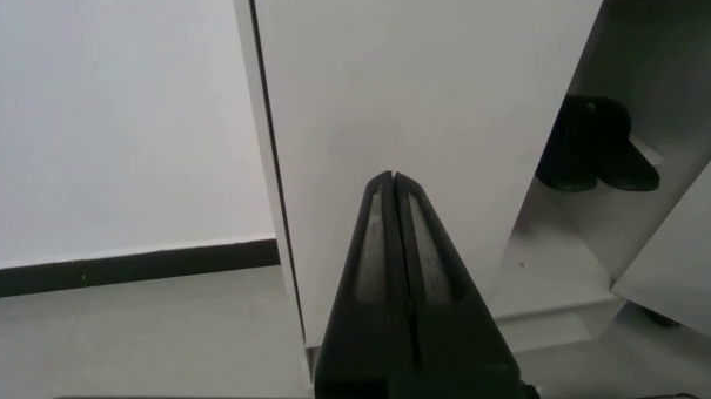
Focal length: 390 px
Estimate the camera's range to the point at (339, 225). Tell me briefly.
Maybe 409 mm.
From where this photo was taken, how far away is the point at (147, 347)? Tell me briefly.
Somewhere near 747 mm.
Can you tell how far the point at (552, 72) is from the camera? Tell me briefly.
It's 333 mm away.
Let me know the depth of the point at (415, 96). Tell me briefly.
The point at (415, 96) sits about 324 mm away.
